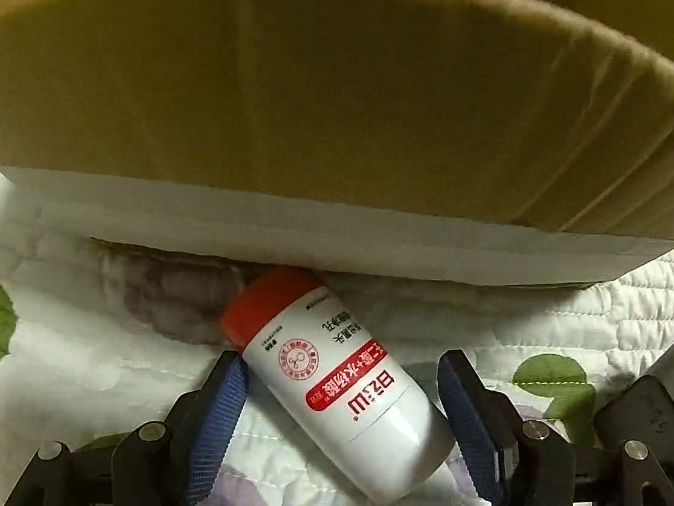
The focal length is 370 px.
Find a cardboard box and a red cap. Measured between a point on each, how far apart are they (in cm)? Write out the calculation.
Cardboard box: pixel (496, 94), depth ≈ 4.1 cm
Red cap: pixel (281, 285), depth ≈ 10.6 cm
Offset across the image ≈ 4.6 cm
Depth offset = 10.6 - 4.1 = 6.5 cm
Straight-line distance = sqrt(offset across the image^2 + depth offset^2) = sqrt(4.6^2 + 6.5^2) = 8.0 cm
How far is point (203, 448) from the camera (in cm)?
7.7
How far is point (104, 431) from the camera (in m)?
0.096
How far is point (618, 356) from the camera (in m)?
0.118
